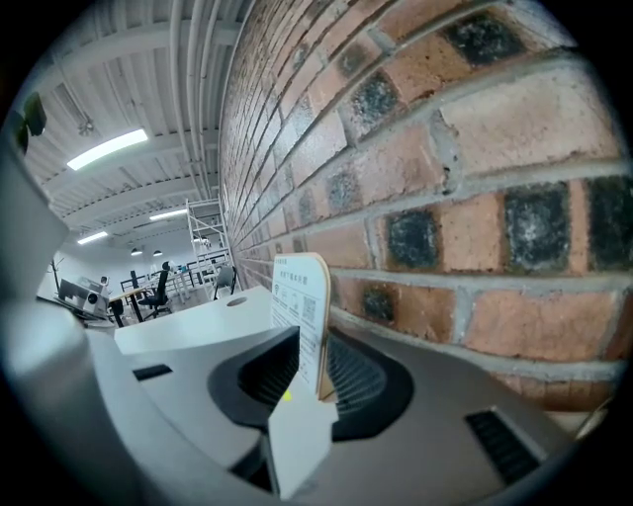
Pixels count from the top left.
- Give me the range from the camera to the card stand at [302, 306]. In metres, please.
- 0.125 metres
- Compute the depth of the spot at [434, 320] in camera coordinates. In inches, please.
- 3.7 inches
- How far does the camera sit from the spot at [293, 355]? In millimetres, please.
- 90 millimetres
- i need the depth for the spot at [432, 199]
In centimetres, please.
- 8.0 centimetres
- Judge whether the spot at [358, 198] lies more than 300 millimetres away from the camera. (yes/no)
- no
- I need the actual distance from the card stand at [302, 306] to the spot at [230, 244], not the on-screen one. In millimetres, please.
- 2633 millimetres
